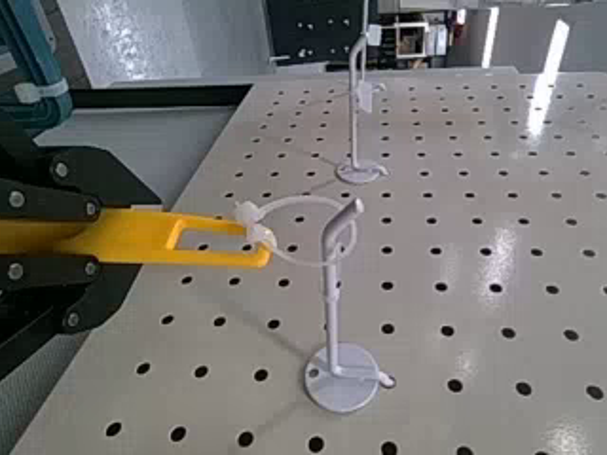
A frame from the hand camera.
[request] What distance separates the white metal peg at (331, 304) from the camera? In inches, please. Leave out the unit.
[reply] 5.7
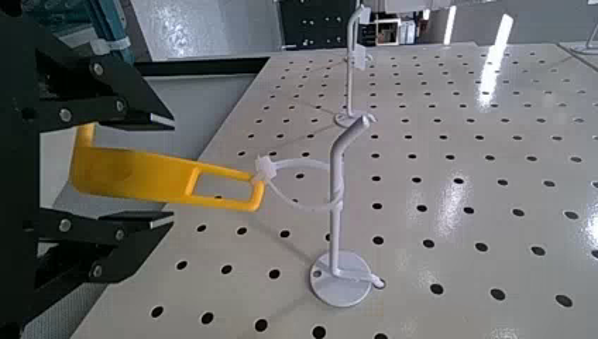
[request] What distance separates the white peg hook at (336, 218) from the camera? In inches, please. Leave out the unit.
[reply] 5.1
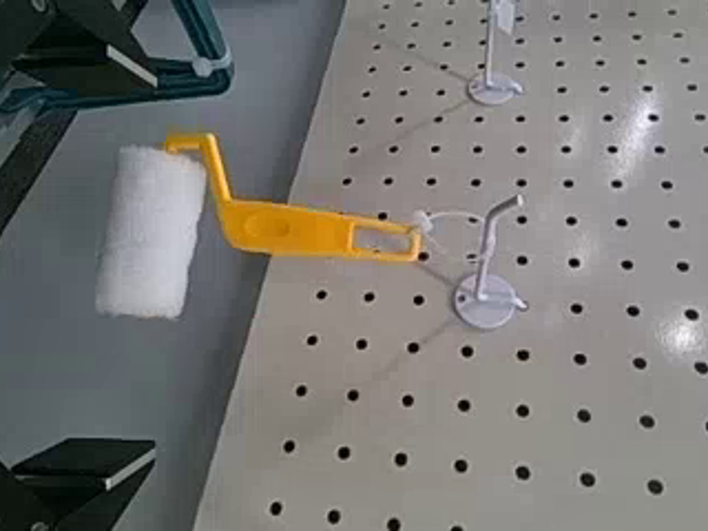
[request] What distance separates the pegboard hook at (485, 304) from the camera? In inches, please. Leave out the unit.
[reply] 10.2
